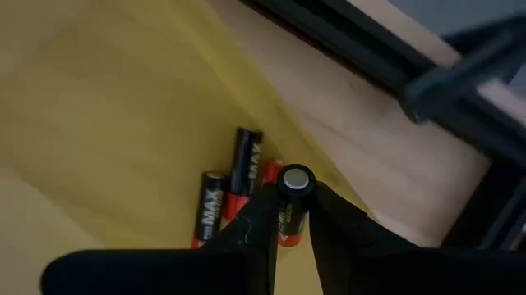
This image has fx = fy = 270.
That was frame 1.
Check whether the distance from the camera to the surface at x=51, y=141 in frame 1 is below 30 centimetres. yes
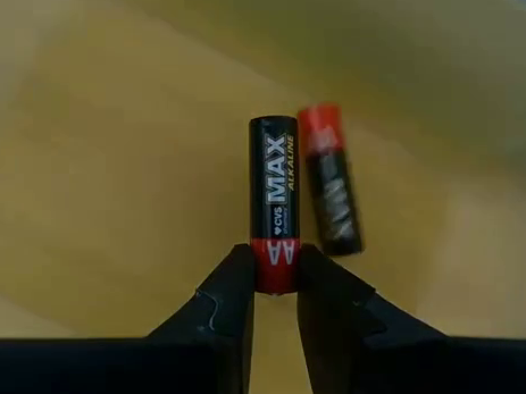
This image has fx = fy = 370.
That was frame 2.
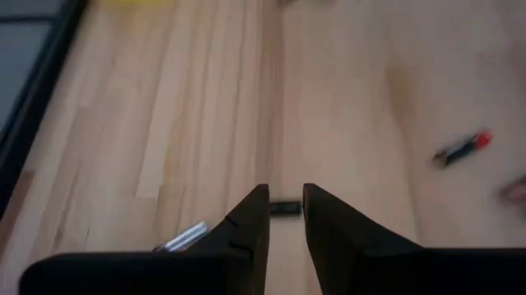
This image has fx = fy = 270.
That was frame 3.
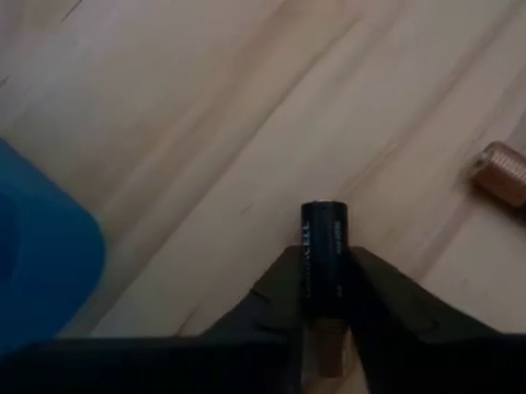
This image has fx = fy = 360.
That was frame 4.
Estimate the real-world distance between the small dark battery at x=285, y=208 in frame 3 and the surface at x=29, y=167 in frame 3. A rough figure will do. 27 centimetres
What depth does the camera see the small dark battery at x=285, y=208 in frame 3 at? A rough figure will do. 22 centimetres
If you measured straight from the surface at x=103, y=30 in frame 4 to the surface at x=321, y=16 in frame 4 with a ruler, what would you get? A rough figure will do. 7 centimetres
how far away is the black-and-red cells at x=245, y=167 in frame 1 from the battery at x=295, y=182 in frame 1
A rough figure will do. 5 centimetres
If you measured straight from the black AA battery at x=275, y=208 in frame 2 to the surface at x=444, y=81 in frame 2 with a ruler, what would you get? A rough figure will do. 10 centimetres
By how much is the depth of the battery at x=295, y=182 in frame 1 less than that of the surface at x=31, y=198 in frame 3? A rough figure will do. 16 centimetres
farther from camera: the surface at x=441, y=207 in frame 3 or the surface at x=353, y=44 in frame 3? the surface at x=353, y=44 in frame 3
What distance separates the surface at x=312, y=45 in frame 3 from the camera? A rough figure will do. 30 centimetres
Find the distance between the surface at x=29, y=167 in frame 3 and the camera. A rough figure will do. 27 centimetres
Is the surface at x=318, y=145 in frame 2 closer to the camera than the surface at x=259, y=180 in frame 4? no
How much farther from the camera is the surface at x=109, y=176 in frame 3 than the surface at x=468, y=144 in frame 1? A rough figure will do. 9 centimetres
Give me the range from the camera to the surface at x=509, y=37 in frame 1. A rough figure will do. 13 centimetres
